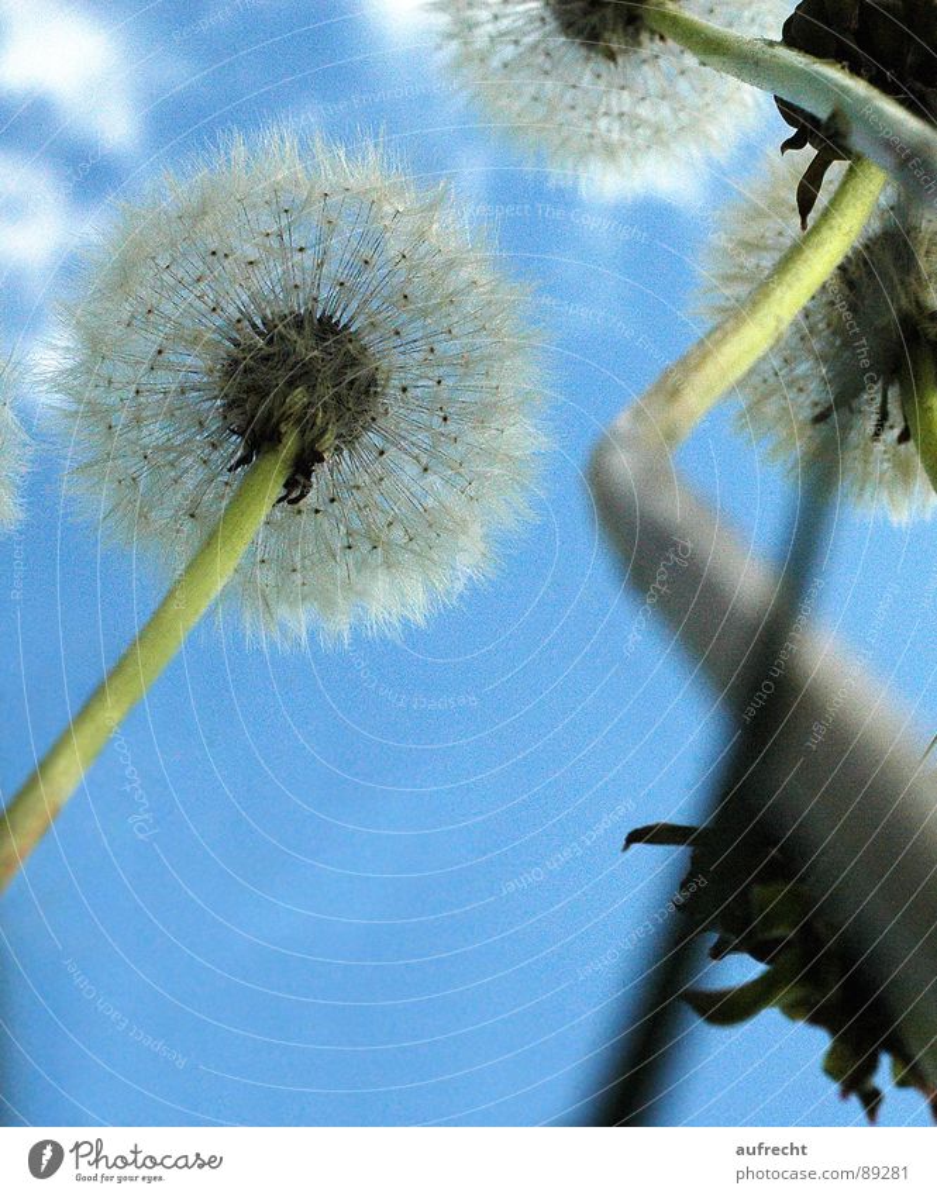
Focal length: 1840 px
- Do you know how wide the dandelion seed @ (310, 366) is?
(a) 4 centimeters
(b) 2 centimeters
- a
